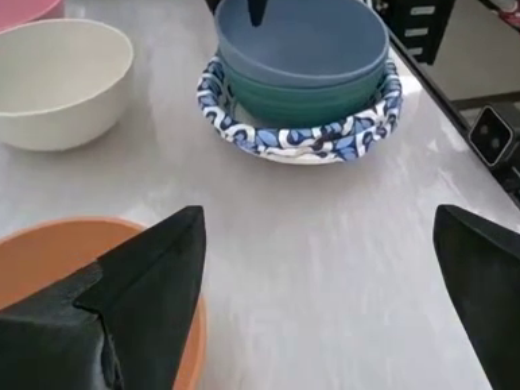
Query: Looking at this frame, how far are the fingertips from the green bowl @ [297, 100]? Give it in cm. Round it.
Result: 24 centimeters
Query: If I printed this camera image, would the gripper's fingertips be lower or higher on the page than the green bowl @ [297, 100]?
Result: lower
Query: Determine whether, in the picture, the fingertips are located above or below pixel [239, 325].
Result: above
